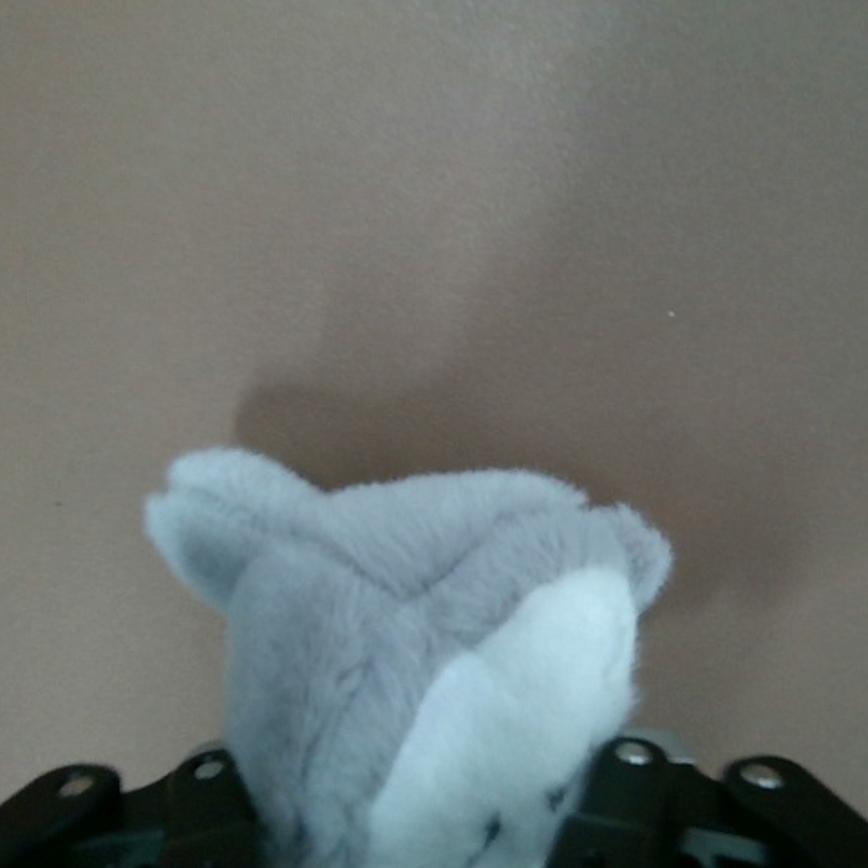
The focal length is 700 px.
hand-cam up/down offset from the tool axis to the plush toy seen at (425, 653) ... Up 2.6cm
